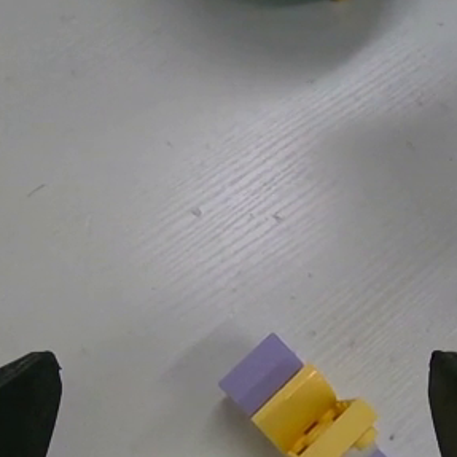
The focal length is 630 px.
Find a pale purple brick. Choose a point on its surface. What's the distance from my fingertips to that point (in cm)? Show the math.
Where the fingertips would meet: at (239, 365), depth ≈ 14.9 cm
Pale purple brick: at (271, 363), depth ≈ 25.7 cm
Forward = object depth - fingertip depth = 25.7 - 14.9 = 10.8 cm
Right of the fingertips ≈ 0.9 cm
Down from the fingertips ≈ 1.1 cm
Straight-line distance = √(forward² + right² + down²) = √(10.8² + 0.9² + 1.1²) = 10.9 cm
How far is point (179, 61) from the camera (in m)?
0.332
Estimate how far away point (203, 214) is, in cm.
31.6
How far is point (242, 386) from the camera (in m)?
0.255
